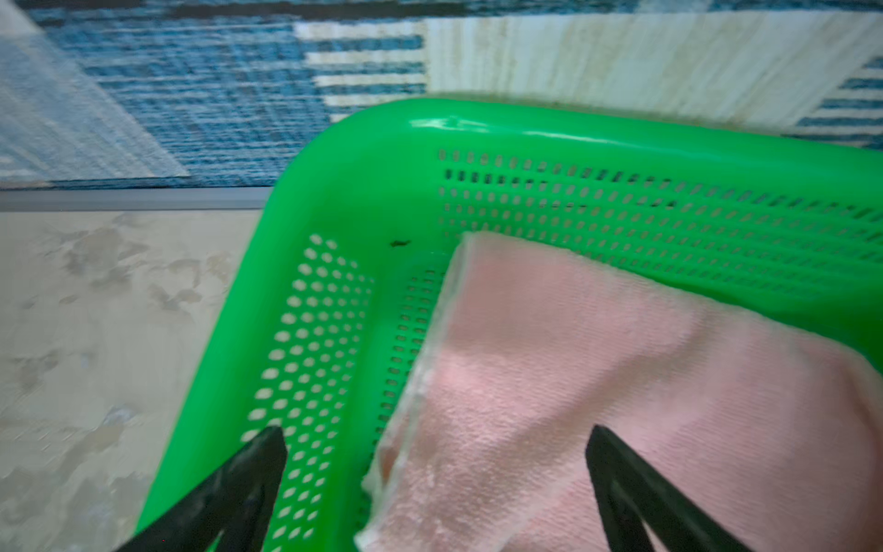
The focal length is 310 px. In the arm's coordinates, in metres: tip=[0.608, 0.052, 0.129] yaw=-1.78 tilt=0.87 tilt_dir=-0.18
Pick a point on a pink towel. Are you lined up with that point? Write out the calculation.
Pink towel: at (562, 346)
Spot straight below the gripper: (438, 433)
Offset right in the image ≈ 0.073 m
Offset up in the image ≈ 0.042 m
Image right, in the arm's axes = (cos(yaw), sin(yaw)) = (cos(-1.78), sin(-1.78)) = (-0.208, -0.978)
Image up, in the arm's axes = (-sin(yaw), cos(yaw)) = (0.978, -0.208)
Move = offset right * image right + offset up * image up = 0.073 * (-0.208, -0.978) + 0.042 * (0.978, -0.208) = (0.026, -0.080) m
Goal = tip + move = (0.608, 0.052) + (0.026, -0.080) = (0.634, -0.028) m
Length of the move = sqrt(0.026^2 + (-0.080)^2) = 0.084 m
Lined up (within 0.02 m)? 0.084 >= 0.02, so no
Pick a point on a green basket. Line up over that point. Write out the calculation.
Green basket: at (746, 219)
Spot straight below the gripper: (438, 433)
Offset right in the image ≈ 0.157 m
Offset up in the image ≈ 0.093 m
Image right, in the arm's axes = (cos(yaw), sin(yaw)) = (cos(-1.78), sin(-1.78)) = (-0.208, -0.978)
Image up, in the arm's axes = (-sin(yaw), cos(yaw)) = (0.978, -0.208)
Move = offset right * image right + offset up * image up = 0.157 * (-0.208, -0.978) + 0.093 * (0.978, -0.208) = (0.058, -0.173) m
Goal = tip + move = (0.608, 0.052) + (0.058, -0.173) = (0.666, -0.121) m
Length of the move = sqrt(0.058^2 + (-0.173)^2) = 0.182 m
Lined up before moving (within 0.02 m)? 0.182 >= 0.02, so no
